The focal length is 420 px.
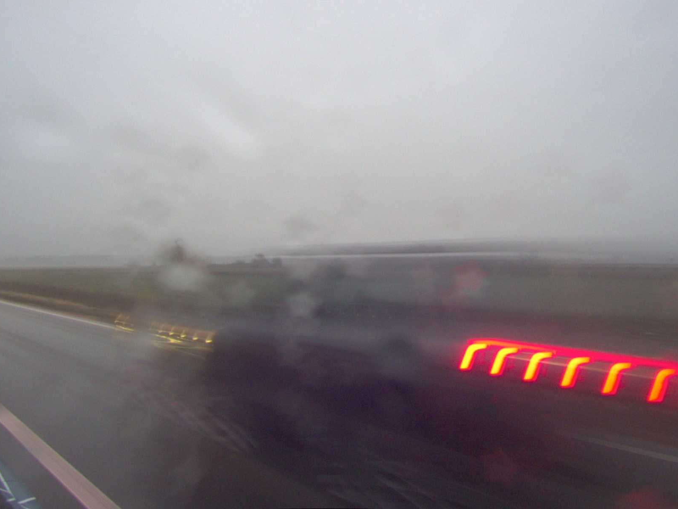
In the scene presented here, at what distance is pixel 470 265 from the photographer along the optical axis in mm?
2171

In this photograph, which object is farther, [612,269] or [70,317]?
[70,317]

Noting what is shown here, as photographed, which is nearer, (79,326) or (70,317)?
(79,326)

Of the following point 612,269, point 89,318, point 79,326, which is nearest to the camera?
point 612,269

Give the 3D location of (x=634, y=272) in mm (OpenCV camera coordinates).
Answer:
(1202, 69, 1752)

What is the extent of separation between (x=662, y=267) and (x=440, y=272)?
36.0 inches

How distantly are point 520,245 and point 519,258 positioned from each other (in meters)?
0.10

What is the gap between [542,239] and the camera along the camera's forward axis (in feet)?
6.77

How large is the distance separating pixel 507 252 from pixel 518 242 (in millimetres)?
154

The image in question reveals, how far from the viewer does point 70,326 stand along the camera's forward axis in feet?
35.0

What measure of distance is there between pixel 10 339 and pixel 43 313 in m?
6.49

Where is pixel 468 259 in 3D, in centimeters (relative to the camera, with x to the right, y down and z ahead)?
(66, 2, 216)

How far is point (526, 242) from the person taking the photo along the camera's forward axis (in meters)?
2.12

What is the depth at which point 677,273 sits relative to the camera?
1.71 meters

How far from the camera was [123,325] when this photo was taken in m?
11.7

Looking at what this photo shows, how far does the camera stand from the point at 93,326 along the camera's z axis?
35.5ft

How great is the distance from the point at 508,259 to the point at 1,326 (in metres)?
12.5

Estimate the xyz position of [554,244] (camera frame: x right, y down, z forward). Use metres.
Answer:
(1.01, -0.05, 2.02)

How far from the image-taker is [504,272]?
2.01m

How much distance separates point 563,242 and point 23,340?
9953 millimetres

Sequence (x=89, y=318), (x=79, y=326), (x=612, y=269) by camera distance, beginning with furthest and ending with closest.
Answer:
(x=89, y=318) > (x=79, y=326) > (x=612, y=269)

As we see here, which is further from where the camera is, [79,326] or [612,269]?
[79,326]

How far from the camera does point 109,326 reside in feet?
37.2
